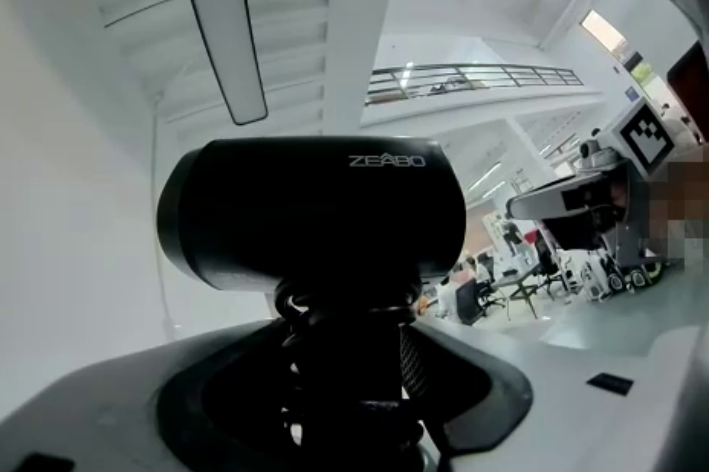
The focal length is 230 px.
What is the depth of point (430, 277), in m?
0.104
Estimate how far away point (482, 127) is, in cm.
237.3
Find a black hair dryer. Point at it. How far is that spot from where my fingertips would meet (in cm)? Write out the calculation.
Where the fingertips would meet: pixel (353, 313), depth ≈ 11.0 cm
Black hair dryer: pixel (314, 219), depth ≈ 9.6 cm
Ahead = object depth - fingertip depth = 9.6 - 11.0 = -1.4 cm
Right of the fingertips ≈ -1.8 cm
Down from the fingertips ≈ -4.8 cm
Distance = √(ahead² + right² + down²) = √((-1.4)² + (-1.8)² + (-4.8)²) = 5.3 cm
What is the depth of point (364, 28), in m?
0.948
